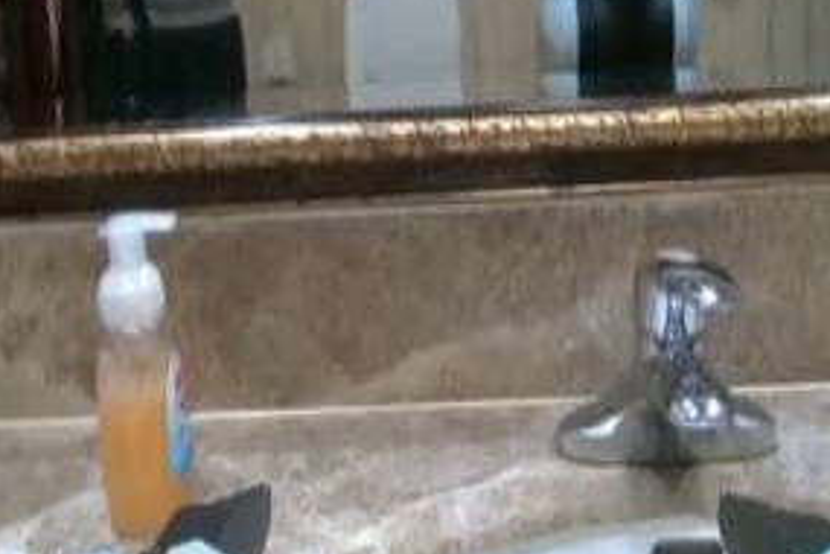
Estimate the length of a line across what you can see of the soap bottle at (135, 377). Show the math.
Real size ≈ 4.4 cm
Edges: (97, 377), (182, 377)
Apparent size = 182 − 97 = 85 px
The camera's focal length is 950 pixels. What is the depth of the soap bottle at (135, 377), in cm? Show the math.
Distance = focal length × real size ÷ apparent size = 950 × 4.4 ÷ 85 = 49.2 cm
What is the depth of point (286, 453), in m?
0.568
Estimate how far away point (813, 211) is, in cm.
57.4
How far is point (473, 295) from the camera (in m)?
0.591
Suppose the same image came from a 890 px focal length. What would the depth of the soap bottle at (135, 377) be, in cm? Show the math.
Distance = focal length × real size ÷ apparent size = 890 × 4.4 ÷ 85 = 46.1 cm
